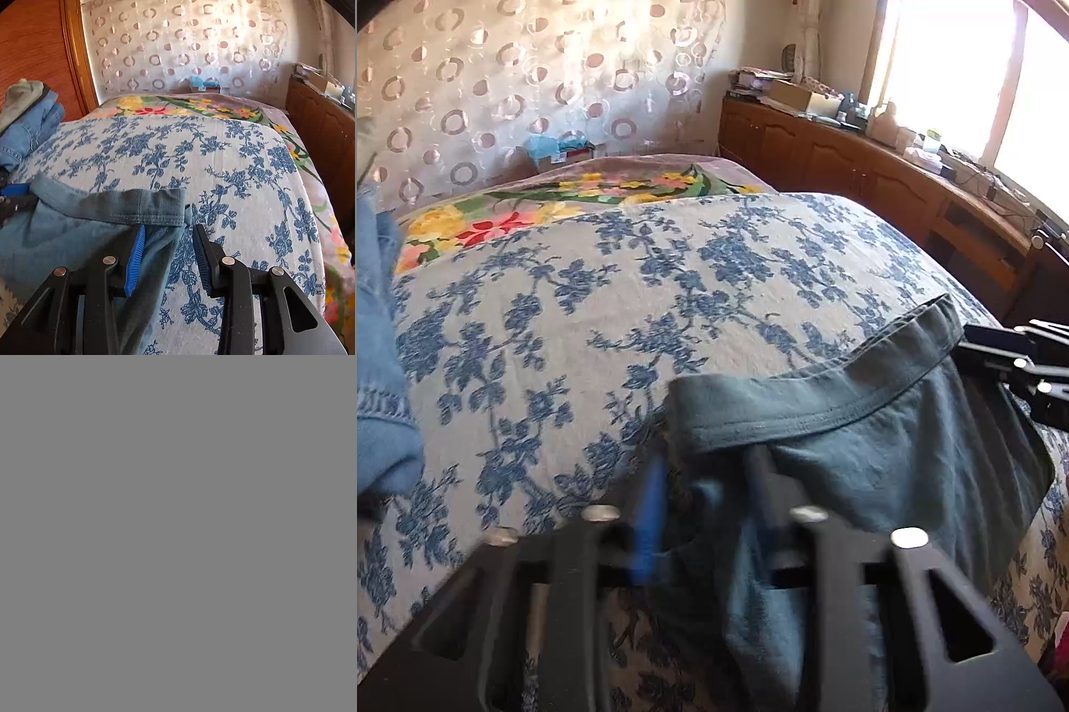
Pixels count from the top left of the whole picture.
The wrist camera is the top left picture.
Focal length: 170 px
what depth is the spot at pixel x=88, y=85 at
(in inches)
67.2 in
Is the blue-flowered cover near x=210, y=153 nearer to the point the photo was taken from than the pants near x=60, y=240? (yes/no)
No
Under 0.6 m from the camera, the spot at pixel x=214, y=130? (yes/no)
Yes
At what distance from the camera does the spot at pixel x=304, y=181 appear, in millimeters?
558 mm
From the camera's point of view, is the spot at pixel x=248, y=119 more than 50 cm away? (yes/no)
Yes
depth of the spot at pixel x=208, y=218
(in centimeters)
15.6 cm
